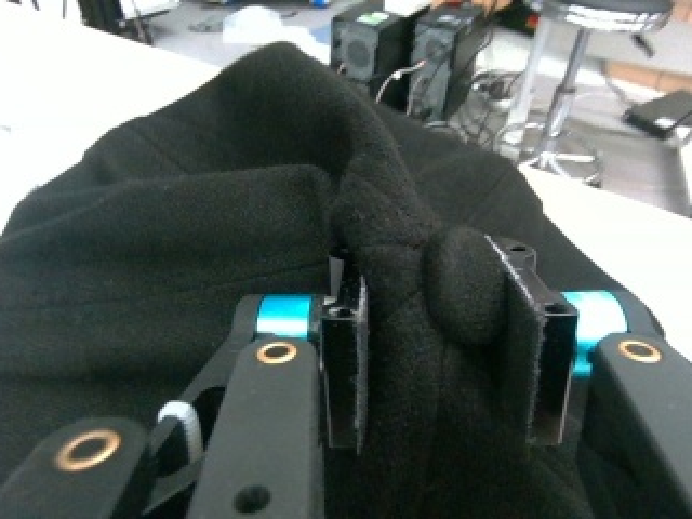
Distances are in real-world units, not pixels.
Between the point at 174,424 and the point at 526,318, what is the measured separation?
5.7 cm

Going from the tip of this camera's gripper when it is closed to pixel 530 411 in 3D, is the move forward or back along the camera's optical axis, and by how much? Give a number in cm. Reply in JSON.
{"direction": "back", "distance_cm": 3.3}

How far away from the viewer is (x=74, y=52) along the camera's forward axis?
16.48 inches

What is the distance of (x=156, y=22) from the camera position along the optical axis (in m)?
2.367

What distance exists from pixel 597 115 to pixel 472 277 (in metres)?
2.067

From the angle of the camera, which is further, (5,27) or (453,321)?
(5,27)

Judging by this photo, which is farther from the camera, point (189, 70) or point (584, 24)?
point (584, 24)

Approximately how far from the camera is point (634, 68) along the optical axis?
205.2 cm

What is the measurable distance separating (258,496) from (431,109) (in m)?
1.672

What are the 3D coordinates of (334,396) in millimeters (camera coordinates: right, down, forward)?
(-2, 23, 80)

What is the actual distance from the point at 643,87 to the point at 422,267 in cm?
250.5

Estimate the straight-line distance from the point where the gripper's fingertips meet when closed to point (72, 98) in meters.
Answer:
0.348

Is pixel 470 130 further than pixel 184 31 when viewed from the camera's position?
No

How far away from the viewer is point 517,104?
157.2 centimetres

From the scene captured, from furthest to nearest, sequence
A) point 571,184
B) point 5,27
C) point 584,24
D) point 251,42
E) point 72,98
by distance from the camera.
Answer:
point 251,42 → point 584,24 → point 5,27 → point 72,98 → point 571,184

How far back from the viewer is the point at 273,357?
72 mm

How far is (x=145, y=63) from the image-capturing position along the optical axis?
409 mm

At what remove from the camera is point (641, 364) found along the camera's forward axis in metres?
0.065

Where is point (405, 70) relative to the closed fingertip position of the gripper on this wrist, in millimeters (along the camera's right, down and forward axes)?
(176, -613, 1382)

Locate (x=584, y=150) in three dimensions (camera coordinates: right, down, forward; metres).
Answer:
(0.740, -0.338, 1.402)

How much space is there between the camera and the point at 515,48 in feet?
7.296

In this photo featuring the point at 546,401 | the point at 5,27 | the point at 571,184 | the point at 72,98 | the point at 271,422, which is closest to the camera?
the point at 271,422

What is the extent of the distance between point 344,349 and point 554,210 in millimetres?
245

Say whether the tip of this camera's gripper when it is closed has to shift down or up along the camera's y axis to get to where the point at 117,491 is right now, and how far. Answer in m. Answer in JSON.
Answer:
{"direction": "down", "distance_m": 0.017}

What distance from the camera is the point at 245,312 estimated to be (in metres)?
0.086

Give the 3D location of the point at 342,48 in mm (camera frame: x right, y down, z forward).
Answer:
(-8, -648, 1443)

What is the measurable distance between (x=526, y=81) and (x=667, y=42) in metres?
0.470
